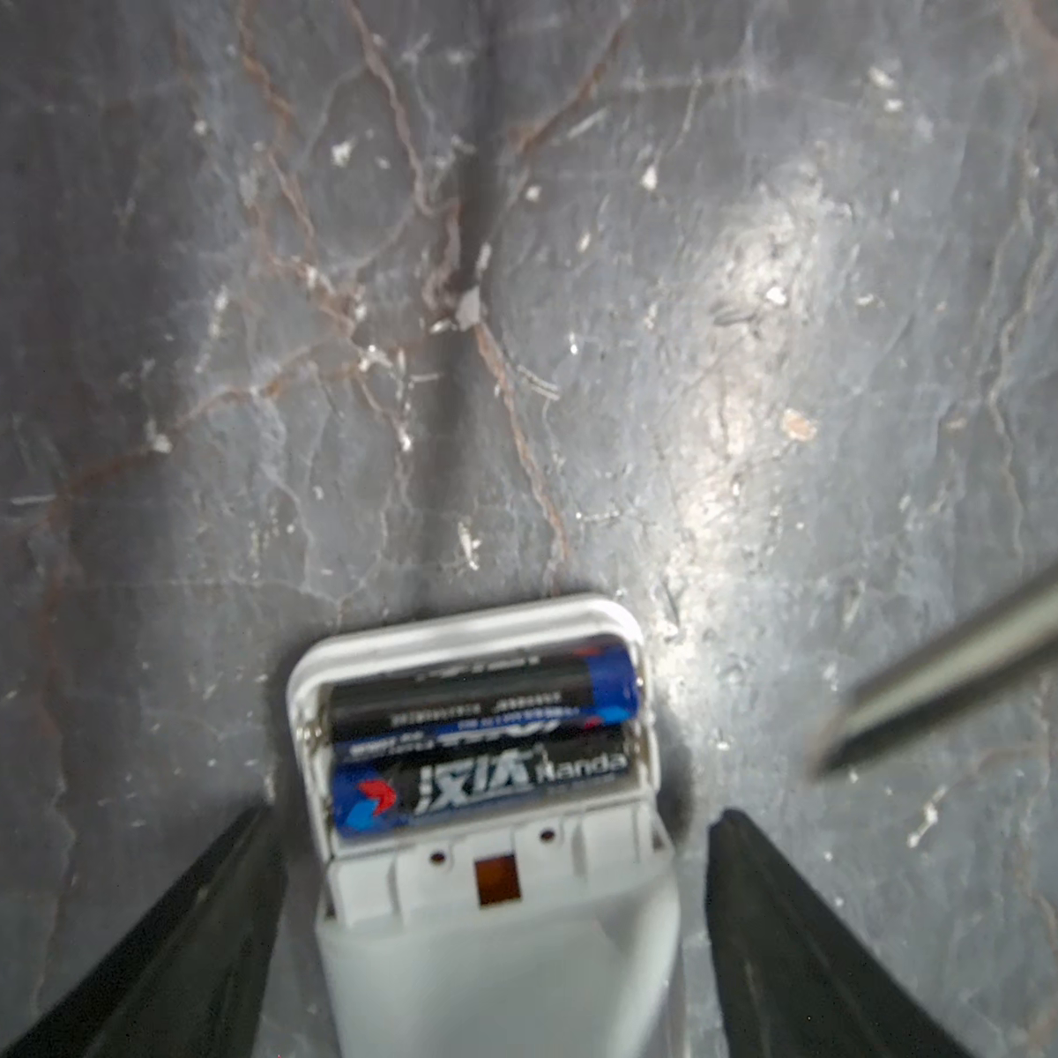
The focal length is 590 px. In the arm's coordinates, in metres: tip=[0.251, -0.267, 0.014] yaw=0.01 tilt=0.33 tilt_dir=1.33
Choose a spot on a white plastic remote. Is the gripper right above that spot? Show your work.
White plastic remote: pixel (494, 970)
Spot straight below the gripper: (484, 853)
Error right in the picture ≈ 0.001 m
Error up in the picture ≈ -0.008 m
Picture right, in the arm's axes = (cos(yaw), sin(yaw)) = (cos(0.01), sin(0.01)) = (1.000, 0.010)
Picture up, in the arm's axes = (-sin(yaw), cos(yaw)) = (-0.010, 1.000)
Move = error right × picture right + error up × picture up = 0.001 × (1.000, 0.010) + (-0.008) × (-0.010, 1.000) = (0.001, -0.008) m
New position = tip + move = (0.251, -0.267) + (0.001, -0.008) = (0.252, -0.275) m
Length of the move = √(0.001² + (-0.008)²) = 0.008 m
Lined up (within 0.02 m)? 0.008 < 0.02, so yes
